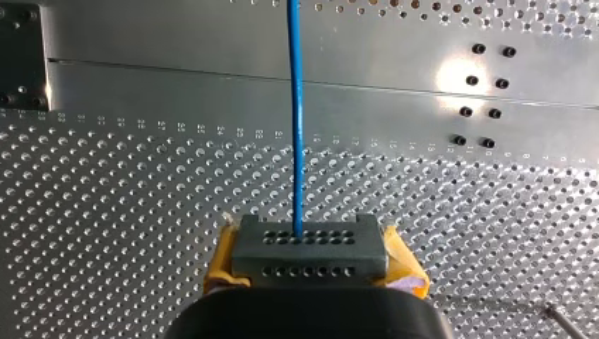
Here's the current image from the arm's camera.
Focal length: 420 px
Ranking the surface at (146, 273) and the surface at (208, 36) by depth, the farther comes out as the surface at (146, 273).
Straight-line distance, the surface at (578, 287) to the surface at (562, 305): 2.8cm.
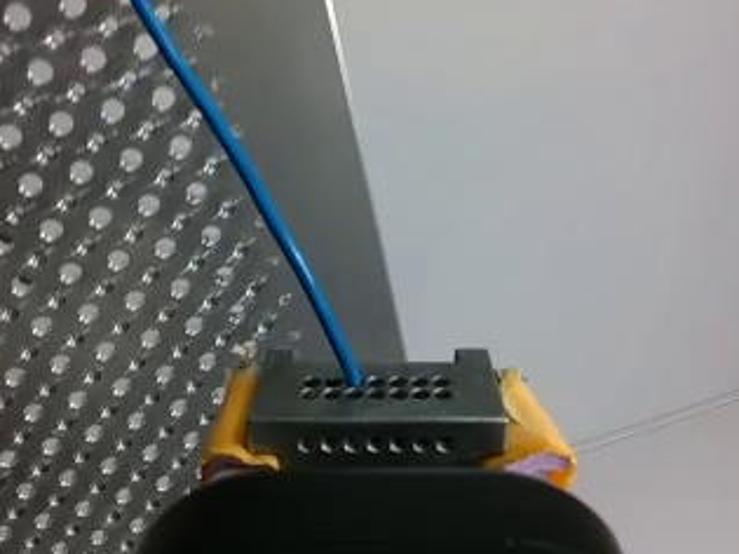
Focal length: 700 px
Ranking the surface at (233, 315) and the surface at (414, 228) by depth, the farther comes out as the surface at (414, 228).
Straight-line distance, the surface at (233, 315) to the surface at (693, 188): 102.1cm.
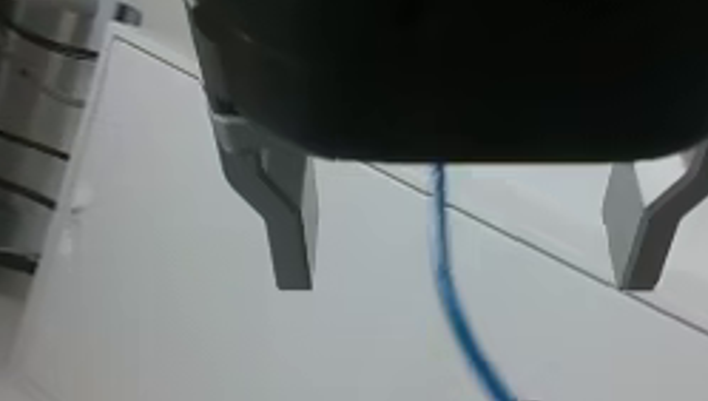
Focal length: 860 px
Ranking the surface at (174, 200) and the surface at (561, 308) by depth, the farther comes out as the surface at (174, 200).
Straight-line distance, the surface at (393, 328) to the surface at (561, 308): 25.0cm.
